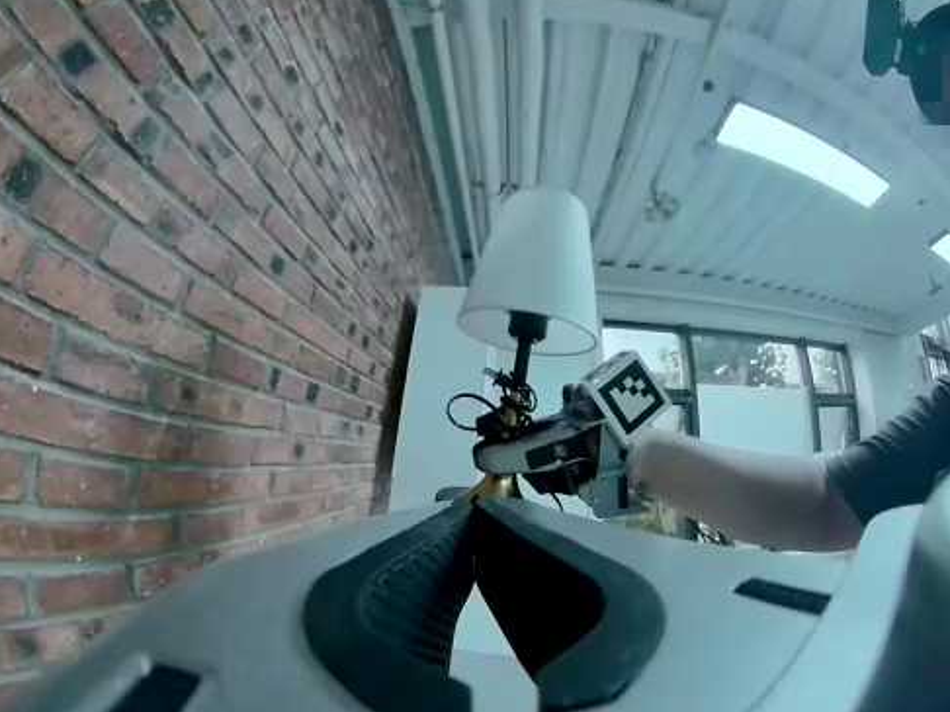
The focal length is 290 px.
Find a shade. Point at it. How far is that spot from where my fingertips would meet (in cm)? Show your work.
Where the fingertips would meet: at (483, 490), depth ≈ 11.0 cm
Shade: at (538, 257), depth ≈ 27.5 cm
Forward = object depth - fingertip depth = 27.5 - 11.0 = 16.5 cm
Right of the fingertips ≈ 6.5 cm
Down from the fingertips ≈ -14.8 cm
Distance = sqrt(forward^2 + right^2 + down^2) = sqrt(16.5^2 + 6.5^2 + (-14.8)^2) = 23.1 cm
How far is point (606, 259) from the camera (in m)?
2.271
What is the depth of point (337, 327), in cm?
64.1
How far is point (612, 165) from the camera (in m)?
1.456
